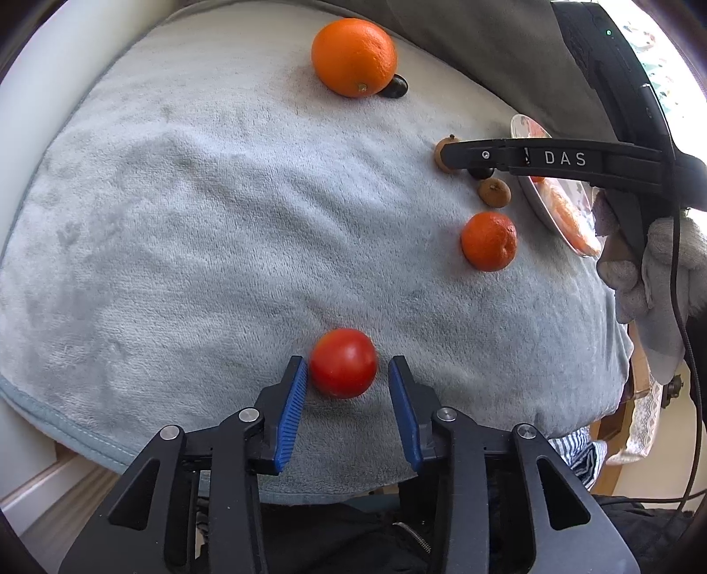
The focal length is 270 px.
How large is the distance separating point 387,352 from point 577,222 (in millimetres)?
233

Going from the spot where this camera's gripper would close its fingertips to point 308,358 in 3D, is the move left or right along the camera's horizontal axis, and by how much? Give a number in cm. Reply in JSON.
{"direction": "left", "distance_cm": 2.0}

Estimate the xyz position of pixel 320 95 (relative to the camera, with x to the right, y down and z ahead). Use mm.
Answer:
(-21, -147, 162)

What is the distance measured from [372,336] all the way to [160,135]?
178 mm

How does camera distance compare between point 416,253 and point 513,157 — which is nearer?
point 513,157

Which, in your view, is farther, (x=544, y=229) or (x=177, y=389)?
(x=544, y=229)

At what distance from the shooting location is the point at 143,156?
11.2 centimetres

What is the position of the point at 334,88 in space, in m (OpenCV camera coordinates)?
(-0.011, -0.150, 0.159)

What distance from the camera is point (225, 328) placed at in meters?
0.117

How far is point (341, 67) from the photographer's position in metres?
0.137

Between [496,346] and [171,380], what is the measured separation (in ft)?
0.657

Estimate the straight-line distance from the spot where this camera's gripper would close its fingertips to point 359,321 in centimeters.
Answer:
2.3

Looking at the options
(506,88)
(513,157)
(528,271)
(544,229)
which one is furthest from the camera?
(506,88)

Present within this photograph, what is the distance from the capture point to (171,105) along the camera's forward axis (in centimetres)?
12.2

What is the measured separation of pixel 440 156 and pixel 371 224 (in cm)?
7.5

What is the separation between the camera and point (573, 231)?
19.3 cm

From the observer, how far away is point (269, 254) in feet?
0.433

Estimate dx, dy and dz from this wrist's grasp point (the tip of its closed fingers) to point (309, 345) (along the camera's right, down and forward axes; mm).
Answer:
(-19, -9, 0)

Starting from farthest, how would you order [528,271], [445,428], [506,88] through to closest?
1. [506,88]
2. [528,271]
3. [445,428]

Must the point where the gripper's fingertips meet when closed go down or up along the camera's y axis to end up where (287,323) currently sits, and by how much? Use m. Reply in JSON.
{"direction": "up", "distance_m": 0.020}

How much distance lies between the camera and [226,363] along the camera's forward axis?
0.114 meters

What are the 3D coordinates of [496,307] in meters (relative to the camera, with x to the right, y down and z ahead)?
(0.107, 0.010, 0.176)

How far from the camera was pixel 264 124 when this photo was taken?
14.3 centimetres

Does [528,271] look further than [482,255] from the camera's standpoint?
Yes

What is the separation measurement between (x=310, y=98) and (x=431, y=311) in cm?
17.0

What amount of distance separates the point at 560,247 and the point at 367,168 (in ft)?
0.776

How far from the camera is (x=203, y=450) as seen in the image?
2.43 inches
